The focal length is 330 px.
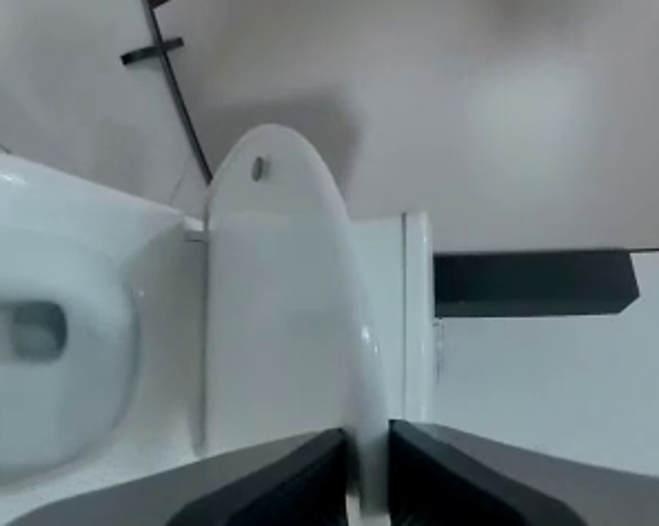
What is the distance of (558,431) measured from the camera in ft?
4.676

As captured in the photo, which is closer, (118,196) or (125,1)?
(118,196)

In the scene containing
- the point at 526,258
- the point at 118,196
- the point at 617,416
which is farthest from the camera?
the point at 617,416

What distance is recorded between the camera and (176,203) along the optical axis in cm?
96.4

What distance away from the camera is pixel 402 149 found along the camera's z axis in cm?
84.1

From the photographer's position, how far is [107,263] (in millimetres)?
317

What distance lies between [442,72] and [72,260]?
78.9 centimetres

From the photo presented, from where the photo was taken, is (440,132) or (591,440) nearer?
(440,132)

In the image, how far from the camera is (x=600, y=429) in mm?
1342

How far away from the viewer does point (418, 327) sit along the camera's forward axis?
0.383 meters

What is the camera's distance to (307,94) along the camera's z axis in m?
0.820

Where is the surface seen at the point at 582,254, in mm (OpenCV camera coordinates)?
(749, -26, 836)

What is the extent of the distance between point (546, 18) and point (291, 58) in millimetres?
610

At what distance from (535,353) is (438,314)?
0.979m

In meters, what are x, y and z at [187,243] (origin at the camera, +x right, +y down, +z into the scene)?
(-0.172, -0.024, 0.396)

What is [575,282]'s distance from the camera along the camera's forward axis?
0.810 meters

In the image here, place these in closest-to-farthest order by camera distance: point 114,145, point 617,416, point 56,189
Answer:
point 56,189 < point 114,145 < point 617,416

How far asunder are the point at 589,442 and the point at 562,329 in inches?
25.46

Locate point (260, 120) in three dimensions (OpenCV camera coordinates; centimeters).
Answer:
(-19.8, -39.7, 90.0)

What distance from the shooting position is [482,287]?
90.2cm

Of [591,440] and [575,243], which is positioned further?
[591,440]

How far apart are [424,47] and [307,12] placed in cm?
29.2

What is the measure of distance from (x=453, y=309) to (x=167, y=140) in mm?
985
